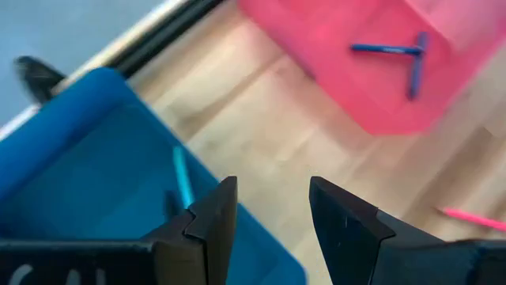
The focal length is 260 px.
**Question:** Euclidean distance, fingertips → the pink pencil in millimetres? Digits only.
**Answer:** 290

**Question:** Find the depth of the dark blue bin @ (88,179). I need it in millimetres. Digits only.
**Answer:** 262

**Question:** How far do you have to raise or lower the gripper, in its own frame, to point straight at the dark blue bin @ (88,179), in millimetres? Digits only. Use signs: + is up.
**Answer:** -67

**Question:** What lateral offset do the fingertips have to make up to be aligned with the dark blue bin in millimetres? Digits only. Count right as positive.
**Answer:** -181

